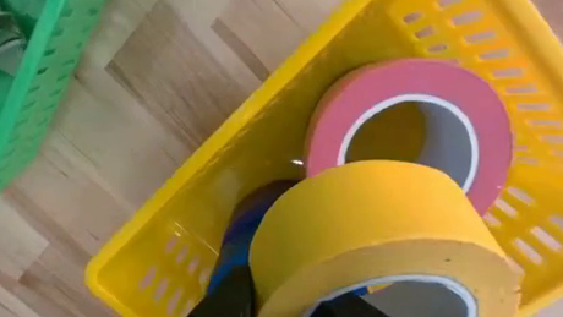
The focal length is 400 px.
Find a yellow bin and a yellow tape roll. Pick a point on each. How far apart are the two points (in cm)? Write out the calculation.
Yellow bin: pixel (148, 267), depth ≈ 15.9 cm
Yellow tape roll: pixel (380, 256), depth ≈ 7.8 cm
Offset in the image plane ≈ 6.6 cm
Depth offset = 15.9 - 7.8 = 8.1 cm
Total distance = sqrt(offset in the image plane^2 + depth offset^2) = sqrt(6.6^2 + 8.1^2) = 10.4 cm
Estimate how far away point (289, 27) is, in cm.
15.6
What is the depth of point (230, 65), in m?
0.16
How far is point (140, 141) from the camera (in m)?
0.18
